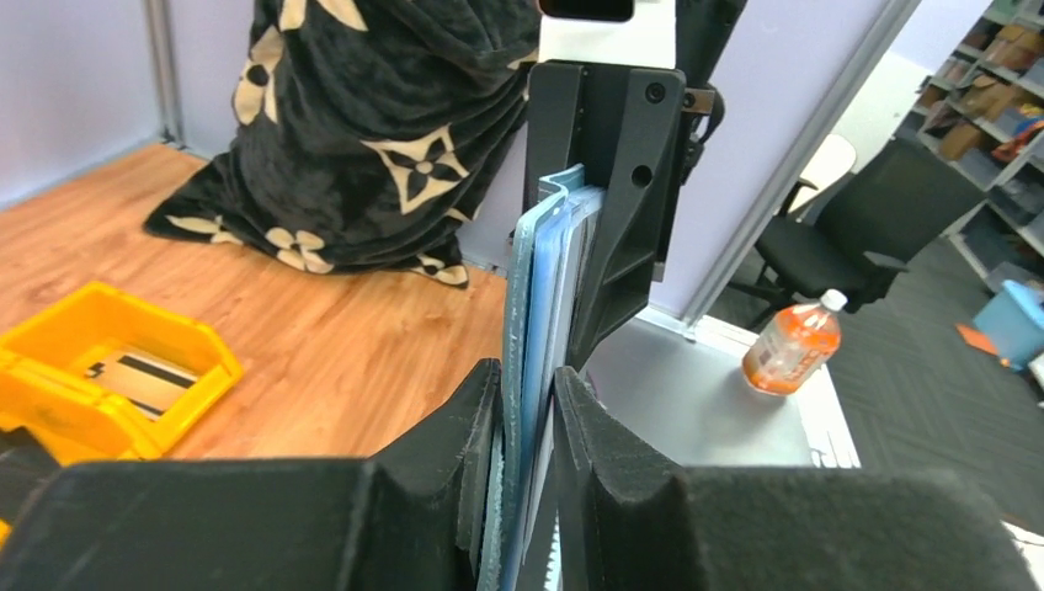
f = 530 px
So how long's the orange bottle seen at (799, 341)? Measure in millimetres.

204 mm

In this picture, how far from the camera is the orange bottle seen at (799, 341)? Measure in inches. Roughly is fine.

33 in

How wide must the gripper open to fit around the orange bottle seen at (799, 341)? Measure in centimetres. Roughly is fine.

10 cm

